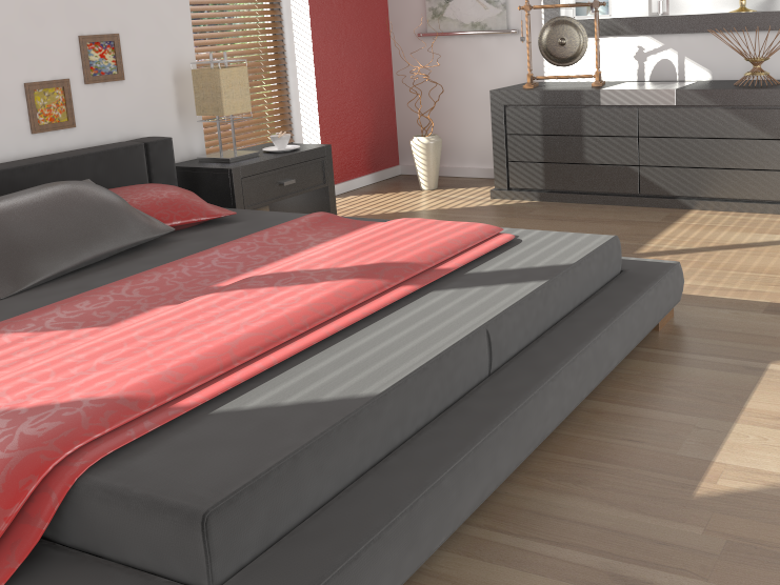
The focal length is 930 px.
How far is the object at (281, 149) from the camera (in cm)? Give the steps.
Edge pixels: (261, 149), (300, 147)
True size ≈ 19.0 cm
Apparent size = √((300 − 261)² + (149 − 147)²) = 39 px
Depth = focal length × true size ÷ apparent size = 930 × 19.0 ÷ 39 = 453.1 cm
